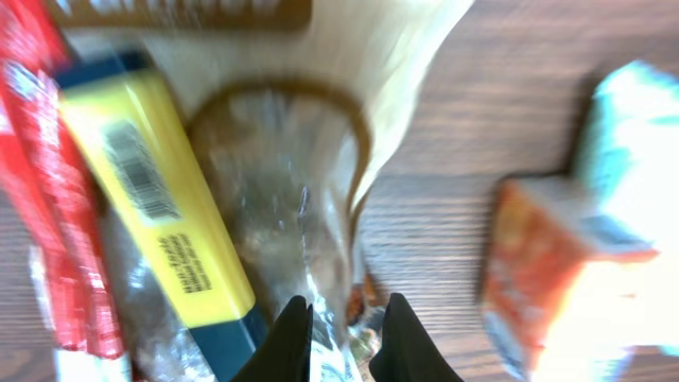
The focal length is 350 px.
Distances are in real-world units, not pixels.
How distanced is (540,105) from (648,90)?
0.03 meters

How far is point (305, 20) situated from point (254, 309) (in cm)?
9.4

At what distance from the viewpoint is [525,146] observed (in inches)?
5.07

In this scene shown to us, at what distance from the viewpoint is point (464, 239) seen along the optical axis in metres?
0.15

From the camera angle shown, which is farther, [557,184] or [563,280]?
[557,184]

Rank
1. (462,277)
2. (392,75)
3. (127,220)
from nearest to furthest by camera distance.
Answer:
(127,220), (392,75), (462,277)

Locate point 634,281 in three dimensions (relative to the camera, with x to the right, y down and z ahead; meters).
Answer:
(0.080, 0.024, 0.092)

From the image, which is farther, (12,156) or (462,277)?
(462,277)

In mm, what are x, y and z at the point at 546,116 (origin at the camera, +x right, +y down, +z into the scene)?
(74, -27, 123)

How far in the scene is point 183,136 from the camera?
0.09 metres

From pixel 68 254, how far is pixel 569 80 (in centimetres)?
17.8

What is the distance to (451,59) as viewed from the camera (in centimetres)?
11.4

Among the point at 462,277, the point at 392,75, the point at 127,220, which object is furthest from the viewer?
the point at 462,277

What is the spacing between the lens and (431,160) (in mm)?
130

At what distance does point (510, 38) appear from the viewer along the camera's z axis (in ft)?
0.36

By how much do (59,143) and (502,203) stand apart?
0.15 metres

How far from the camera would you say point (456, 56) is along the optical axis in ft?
0.37

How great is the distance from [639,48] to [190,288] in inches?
6.43

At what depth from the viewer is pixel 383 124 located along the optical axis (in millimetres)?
123

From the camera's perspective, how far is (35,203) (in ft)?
0.34

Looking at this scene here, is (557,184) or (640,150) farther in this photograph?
(557,184)

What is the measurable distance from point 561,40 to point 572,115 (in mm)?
27

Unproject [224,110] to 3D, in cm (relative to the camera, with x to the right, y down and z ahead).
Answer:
(-3.9, -2.7, 11.6)
